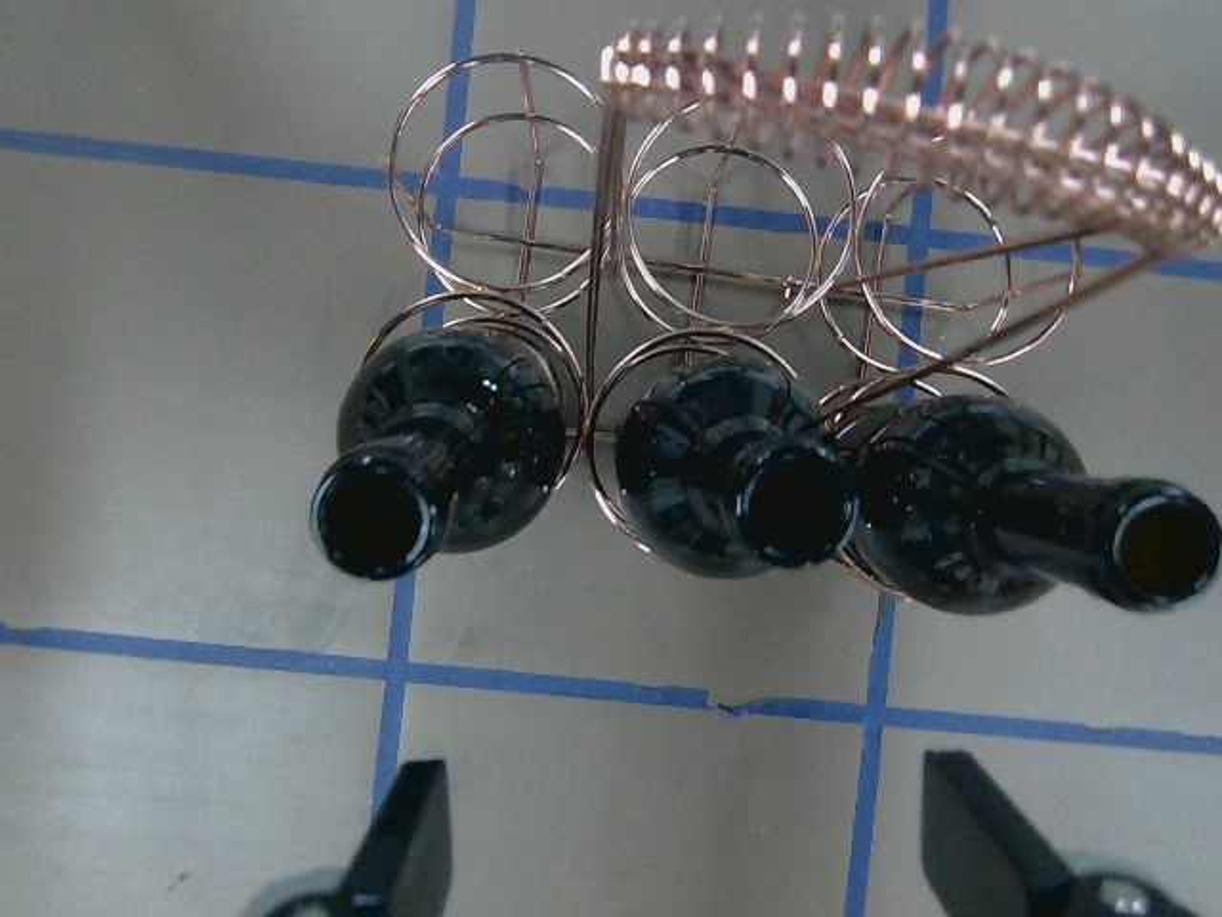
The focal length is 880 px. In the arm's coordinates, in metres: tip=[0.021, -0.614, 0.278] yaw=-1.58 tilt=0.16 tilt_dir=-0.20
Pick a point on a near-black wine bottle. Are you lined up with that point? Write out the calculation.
Near-black wine bottle: pixel (451, 419)
Where the gripper would land: (626, 612)
Gap right in the picture ≈ -0.052 m
Gap up in the picture ≈ 0.075 m
Picture right, in the arm's axes = (cos(yaw), sin(yaw)) = (cos(-1.58), sin(-1.58)) = (-0.009, -1.000)
Picture up, in the arm's axes = (-sin(yaw), cos(yaw)) = (1.000, -0.009)
Move = gap right × picture right + gap up × picture up = -0.052 × (-0.009, -1.000) + 0.075 × (1.000, -0.009) = (0.075, 0.051) m
Goal = tip + move = (0.021, -0.614) + (0.075, 0.051) = (0.096, -0.563) m
Length of the move = √(0.075² + 0.051²) = 0.091 m
Lined up (within 0.02 m)? 0.091 ≥ 0.02, so no
